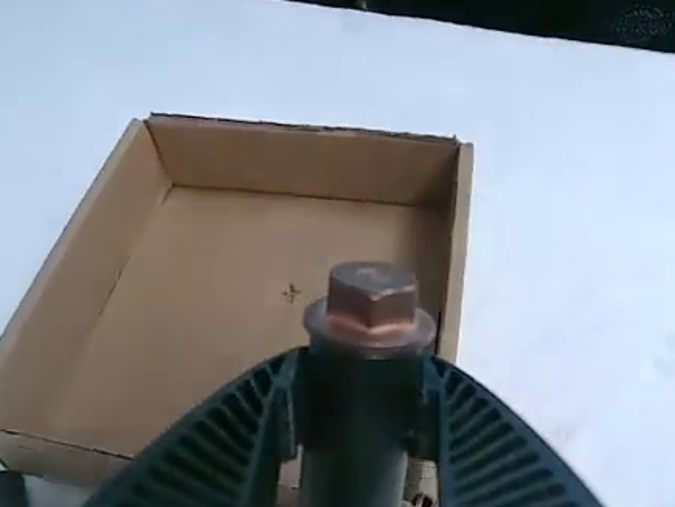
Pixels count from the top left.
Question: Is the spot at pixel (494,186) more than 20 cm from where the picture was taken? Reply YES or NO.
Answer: YES

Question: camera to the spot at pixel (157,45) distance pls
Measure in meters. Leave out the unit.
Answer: 0.444

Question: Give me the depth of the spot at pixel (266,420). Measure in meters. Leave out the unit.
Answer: 0.109

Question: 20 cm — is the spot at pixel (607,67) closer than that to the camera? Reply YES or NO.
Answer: NO

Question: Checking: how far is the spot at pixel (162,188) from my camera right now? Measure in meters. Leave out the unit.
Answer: 0.341

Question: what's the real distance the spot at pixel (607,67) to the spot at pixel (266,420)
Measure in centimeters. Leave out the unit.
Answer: 35.3

